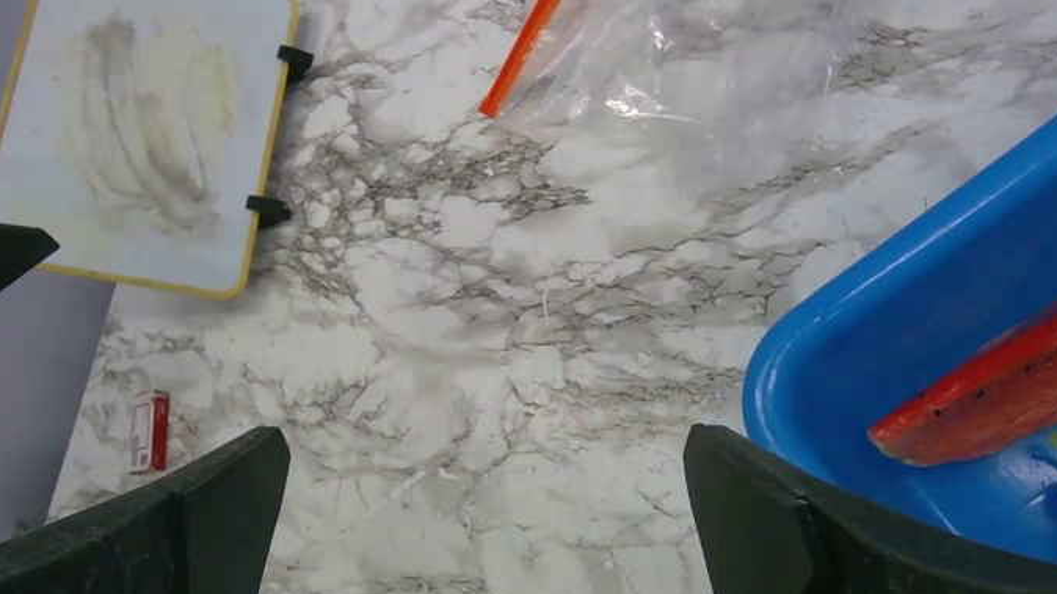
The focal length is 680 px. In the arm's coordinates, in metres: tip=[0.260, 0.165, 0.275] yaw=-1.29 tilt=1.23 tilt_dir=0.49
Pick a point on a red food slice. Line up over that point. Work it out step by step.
Red food slice: at (1054, 362)
Going straight down, the gripper lands at: (745, 511)
Error right in the image ~ 0.139 m
Error up in the image ~ 0.049 m
Image right, in the arm's axes = (cos(yaw), sin(yaw)) = (cos(-1.29), sin(-1.29)) = (0.277, -0.961)
Image up, in the arm's axes = (-sin(yaw), cos(yaw)) = (0.961, 0.277)
Move = error right * image right + error up * image up = 0.139 * (0.277, -0.961) + 0.049 * (0.961, 0.277) = (0.086, -0.120) m
Target = tip + move = (0.260, 0.165) + (0.086, -0.120) = (0.346, 0.045) m
Length of the move = sqrt(0.086**2 + (-0.120)**2) = 0.148 m
Already lined up (within 0.02 m)? 0.148 >= 0.02, so no
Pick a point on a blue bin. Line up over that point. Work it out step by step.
Blue bin: at (1032, 229)
Going straight down, the gripper lands at: (745, 511)
Error right in the image ~ 0.134 m
Error up in the image ~ 0.090 m
Image right, in the arm's axes = (cos(yaw), sin(yaw)) = (cos(-1.29), sin(-1.29)) = (0.277, -0.961)
Image up, in the arm's axes = (-sin(yaw), cos(yaw)) = (0.961, 0.277)
Move = error right * image right + error up * image up = 0.134 * (0.277, -0.961) + 0.090 * (0.961, 0.277) = (0.124, -0.104) m
Target = tip + move = (0.260, 0.165) + (0.124, -0.104) = (0.384, 0.061) m
Length of the move = sqrt(0.124**2 + (-0.104)**2) = 0.162 m
Already lined up (within 0.02 m)? 0.162 >= 0.02, so no
